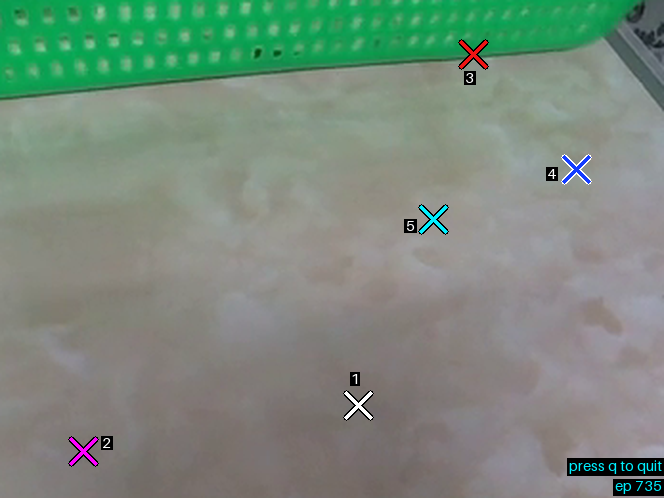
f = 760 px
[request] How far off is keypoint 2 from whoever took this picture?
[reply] 18 centimeters
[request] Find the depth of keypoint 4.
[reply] 27 centimeters
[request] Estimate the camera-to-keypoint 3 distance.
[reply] 29 centimeters
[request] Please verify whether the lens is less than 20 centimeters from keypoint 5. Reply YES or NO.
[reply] NO
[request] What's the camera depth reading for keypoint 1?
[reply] 20 centimeters
